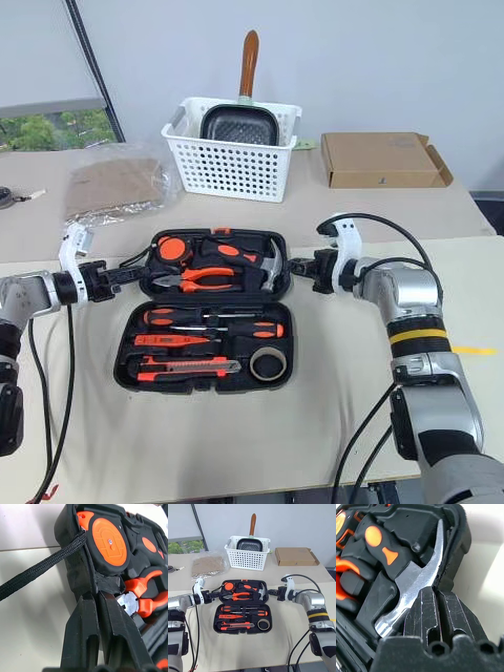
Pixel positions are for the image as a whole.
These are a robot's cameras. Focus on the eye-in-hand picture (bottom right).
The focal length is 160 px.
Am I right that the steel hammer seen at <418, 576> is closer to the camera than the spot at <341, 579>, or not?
yes

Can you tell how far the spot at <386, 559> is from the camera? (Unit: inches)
about 5.4 in

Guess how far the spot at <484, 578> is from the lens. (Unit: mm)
about 138 mm

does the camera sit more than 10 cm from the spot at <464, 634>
no

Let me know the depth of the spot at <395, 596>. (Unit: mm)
about 124 mm

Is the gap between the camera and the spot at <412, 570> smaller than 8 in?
yes

